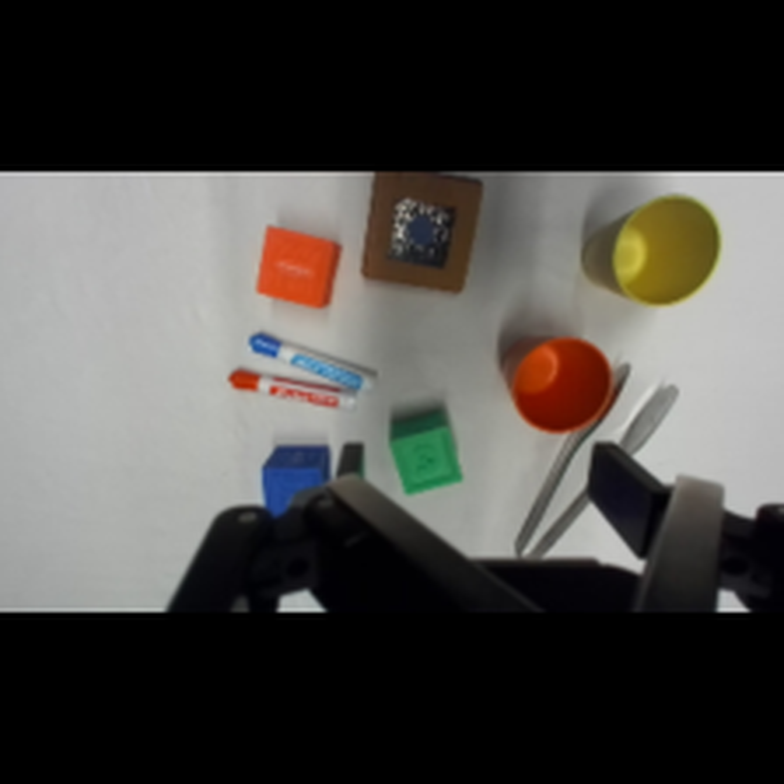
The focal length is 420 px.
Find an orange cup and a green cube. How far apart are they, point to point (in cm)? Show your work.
Orange cup: pixel (561, 383), depth ≈ 40.9 cm
Green cube: pixel (421, 449), depth ≈ 39.8 cm
Difference across the image ≈ 15.0 cm
Depth difference = 40.9 - 39.8 = 1.1 cm
Distance = sqrt(difference across the image^2 + depth difference^2) = sqrt(15.0^2 + 1.1^2) = 15.0 cm
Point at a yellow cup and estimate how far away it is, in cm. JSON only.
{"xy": [656, 250], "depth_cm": 38.2}
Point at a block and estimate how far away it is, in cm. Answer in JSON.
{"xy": [421, 232], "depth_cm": 35.9}
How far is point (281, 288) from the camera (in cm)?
35.6
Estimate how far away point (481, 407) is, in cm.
43.5
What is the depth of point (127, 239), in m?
0.394
